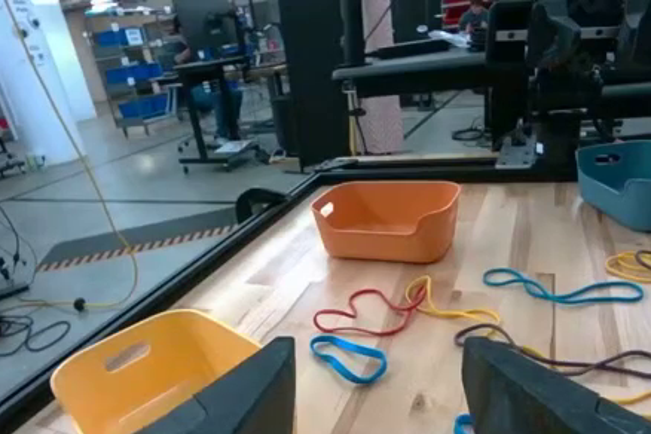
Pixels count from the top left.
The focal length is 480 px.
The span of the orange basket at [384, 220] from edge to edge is 15 cm.
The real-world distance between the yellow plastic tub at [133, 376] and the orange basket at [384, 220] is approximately 35 cm.
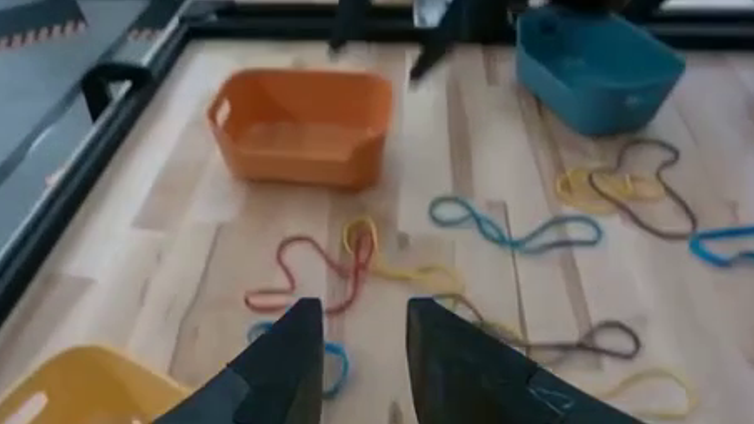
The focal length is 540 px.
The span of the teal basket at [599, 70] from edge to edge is 16 cm.
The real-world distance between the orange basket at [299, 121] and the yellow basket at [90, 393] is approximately 32 cm.
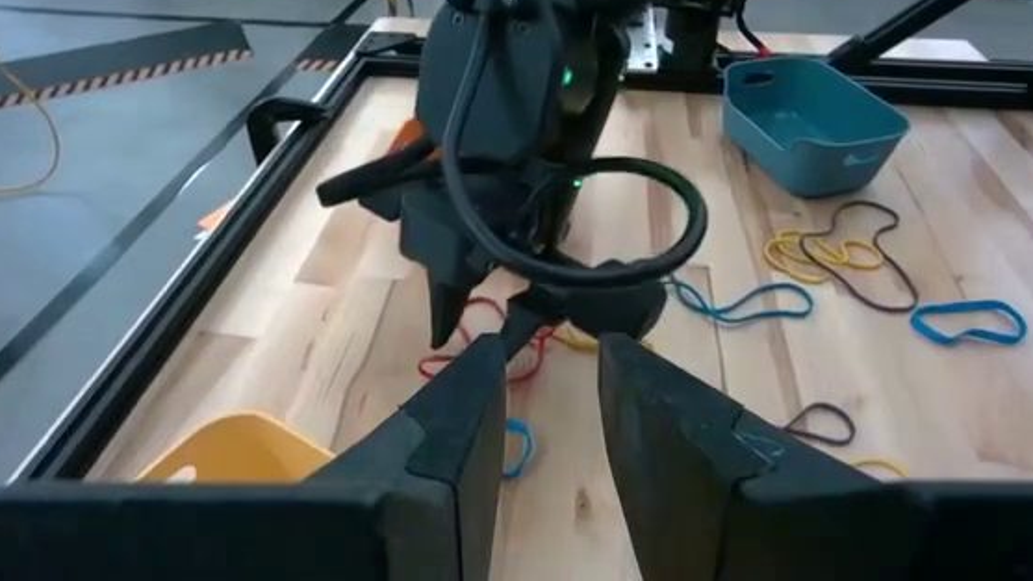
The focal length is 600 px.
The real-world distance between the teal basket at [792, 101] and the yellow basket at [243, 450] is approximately 57 cm.
